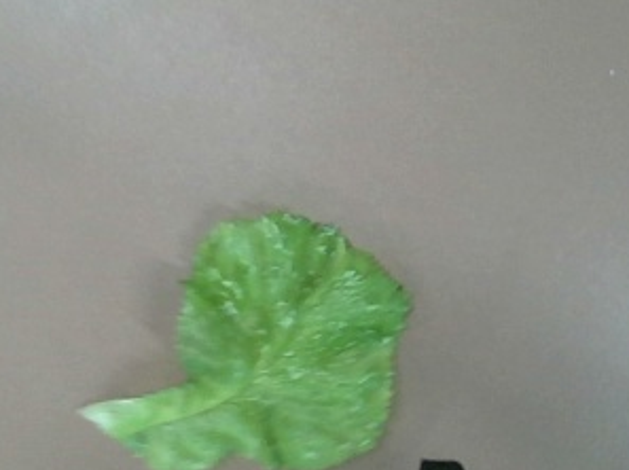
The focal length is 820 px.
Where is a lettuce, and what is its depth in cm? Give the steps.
Pixel: (293, 318)
Endpoints: (182, 304), (375, 443)
Size in the image = sqrt((375 - 182)**2 + (443 - 304)**2) = 238 px
Physical size ~ 11.7 cm
Depth = focal length * physical size / size in the image = 820 * 11.7 / 238 = 40.3 cm
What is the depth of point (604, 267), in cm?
39.6
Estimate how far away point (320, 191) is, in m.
0.408
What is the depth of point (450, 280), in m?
0.404
